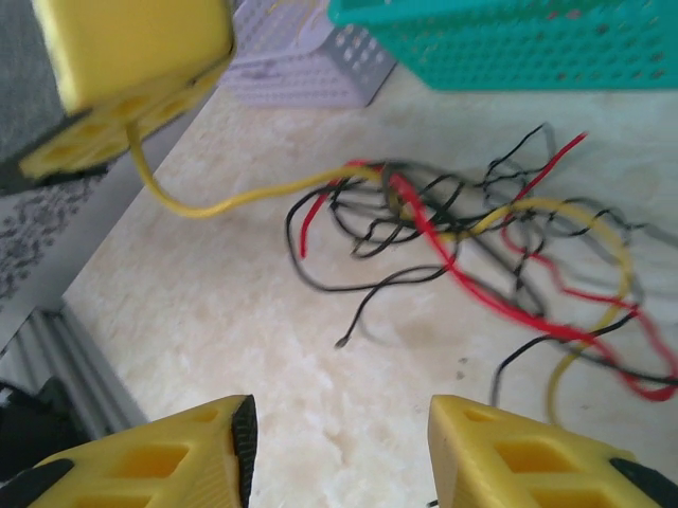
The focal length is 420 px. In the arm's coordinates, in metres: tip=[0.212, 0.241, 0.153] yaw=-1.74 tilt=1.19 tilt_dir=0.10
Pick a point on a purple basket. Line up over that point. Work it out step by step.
Purple basket: pixel (295, 60)
Where the gripper would land: (512, 494)
Offset right in the image ≈ -0.086 m
Offset up in the image ≈ 0.349 m
Image right, in the arm's axes = (cos(yaw), sin(yaw)) = (cos(-1.74), sin(-1.74)) = (-0.168, -0.986)
Image up, in the arm's axes = (-sin(yaw), cos(yaw)) = (0.986, -0.168)
Move = offset right × image right + offset up × image up = -0.086 × (-0.168, -0.986) + 0.349 × (0.986, -0.168) = (0.359, 0.026) m
Target = tip + move = (0.212, 0.241) + (0.359, 0.026) = (0.571, 0.267) m
Distance to move = √(0.359² + 0.026²) = 0.360 m
Lined up to begin with (within 0.02 m)? 0.360 ≥ 0.02, so no
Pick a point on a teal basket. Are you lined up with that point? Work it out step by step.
Teal basket: pixel (462, 44)
Where the gripper would land: (512, 494)
Offset right in the image ≈ 0.049 m, after correcting for the viewing angle (in raw pixels, the point is left of the landing spot)
Offset up in the image ≈ 0.252 m
Image right, in the arm's axes = (cos(yaw), sin(yaw)) = (cos(-1.74), sin(-1.74)) = (-0.168, -0.986)
Image up, in the arm's axes = (-sin(yaw), cos(yaw)) = (0.986, -0.168)
Move = offset right × image right + offset up × image up = 0.049 × (-0.168, -0.986) + 0.252 × (0.986, -0.168) = (0.240, -0.091) m
Target = tip + move = (0.212, 0.241) + (0.240, -0.091) = (0.452, 0.150) m
Distance to move = √(0.240² + (-0.091)²) = 0.257 m
Lined up (within 0.02 m)? 0.257 ≥ 0.02, so no
